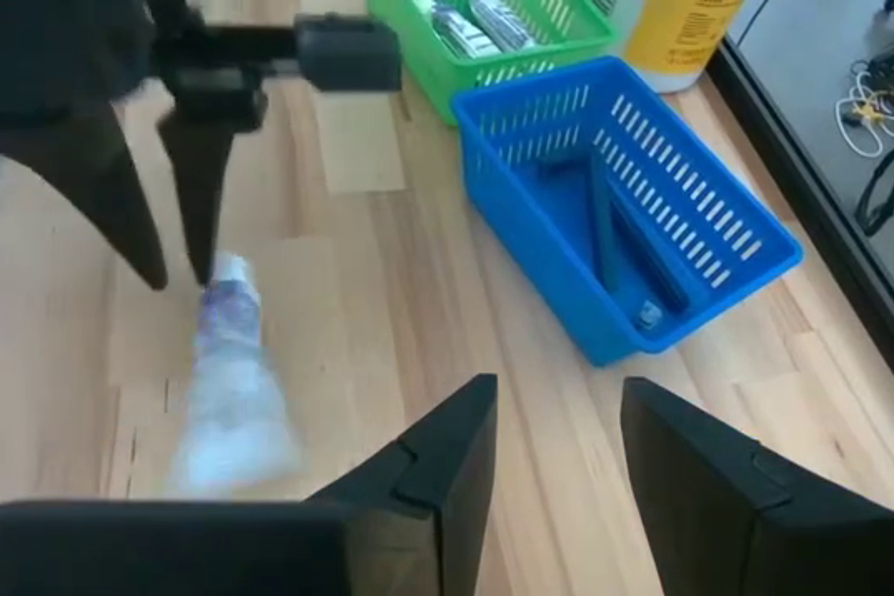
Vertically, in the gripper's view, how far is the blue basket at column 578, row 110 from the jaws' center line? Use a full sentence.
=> Looking through the wrist camera, the vertical separation between the gripper's forward line and the blue basket is 50 millimeters up.
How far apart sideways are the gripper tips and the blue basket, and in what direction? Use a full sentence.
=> The off-center distance of the blue basket from the gripper centerline is 23 millimeters right.
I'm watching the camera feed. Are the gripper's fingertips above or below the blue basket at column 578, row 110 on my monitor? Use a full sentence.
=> In the camera image, the gripper's fingertips are below the blue basket at column 578, row 110.
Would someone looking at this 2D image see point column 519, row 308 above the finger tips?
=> Yes.
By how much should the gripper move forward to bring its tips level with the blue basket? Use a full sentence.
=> To be level with the blue basket, the gripper must still advance 234 millimeters.
